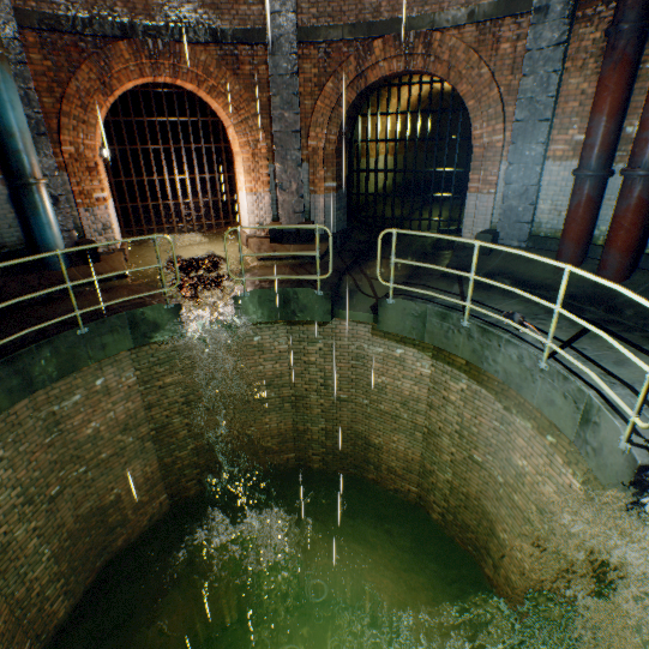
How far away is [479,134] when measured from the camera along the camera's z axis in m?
8.34

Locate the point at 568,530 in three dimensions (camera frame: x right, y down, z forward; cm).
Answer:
(325, 275, 515)

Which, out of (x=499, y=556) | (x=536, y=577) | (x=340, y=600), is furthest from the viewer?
(x=340, y=600)

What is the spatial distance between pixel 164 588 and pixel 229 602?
281 centimetres

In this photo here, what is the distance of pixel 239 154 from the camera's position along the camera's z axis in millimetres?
9873

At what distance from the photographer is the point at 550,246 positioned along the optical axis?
7979 millimetres

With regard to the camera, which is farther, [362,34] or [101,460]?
[362,34]

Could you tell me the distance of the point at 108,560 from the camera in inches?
306

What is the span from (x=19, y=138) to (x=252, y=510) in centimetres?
978

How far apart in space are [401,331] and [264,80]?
6799 mm

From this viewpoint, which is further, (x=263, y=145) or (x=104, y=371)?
(x=263, y=145)

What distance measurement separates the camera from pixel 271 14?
27.5 ft

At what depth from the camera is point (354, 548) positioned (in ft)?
35.6

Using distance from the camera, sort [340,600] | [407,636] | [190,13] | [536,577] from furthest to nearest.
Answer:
[340,600], [407,636], [190,13], [536,577]

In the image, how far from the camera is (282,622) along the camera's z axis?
1174 cm

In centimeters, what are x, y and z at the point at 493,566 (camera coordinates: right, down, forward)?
(308, 442, 703)

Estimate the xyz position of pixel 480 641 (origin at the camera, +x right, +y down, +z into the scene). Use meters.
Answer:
(3.15, 6.40, 7.78)

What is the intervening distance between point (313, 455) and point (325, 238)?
564cm

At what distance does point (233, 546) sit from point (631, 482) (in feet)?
32.6

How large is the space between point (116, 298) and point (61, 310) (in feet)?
2.96

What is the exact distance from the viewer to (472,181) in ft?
28.8

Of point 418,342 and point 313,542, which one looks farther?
point 313,542

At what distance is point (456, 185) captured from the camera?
72.8 ft
